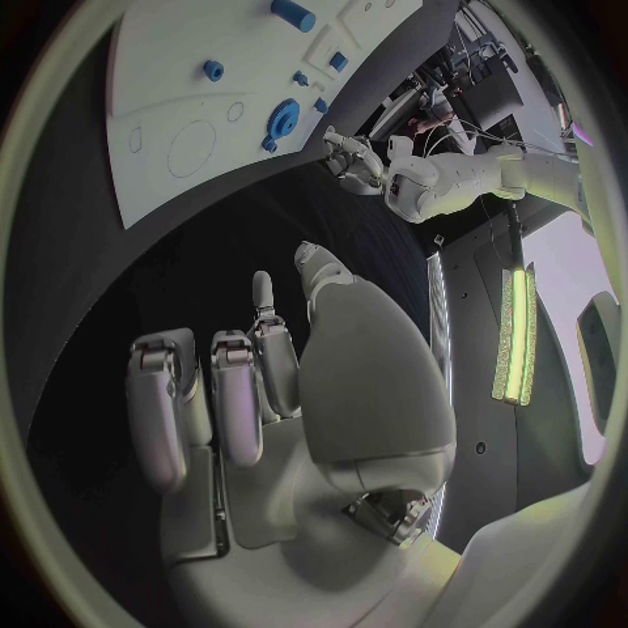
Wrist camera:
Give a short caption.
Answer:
Robot hands beside a board of blue parts
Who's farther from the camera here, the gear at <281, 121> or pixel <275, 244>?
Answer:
pixel <275, 244>
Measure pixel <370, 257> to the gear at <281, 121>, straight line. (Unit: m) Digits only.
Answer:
1.014
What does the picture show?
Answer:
A wide-angle view shows a robotic hand near a white board with blue parts on it, with a second robotic arm reaching in from the right.
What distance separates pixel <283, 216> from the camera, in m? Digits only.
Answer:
0.664
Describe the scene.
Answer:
A robotic hand with grey and silver fingers fills the foreground of a round, fisheye view. Beyond it, a white board holds several blue parts, including a gear and a cylinder. On the right are another robotic arm and hand, a glowing yellow-green light strip, and some cluttered equipment with cables.
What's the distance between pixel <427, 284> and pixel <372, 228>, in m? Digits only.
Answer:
1.422
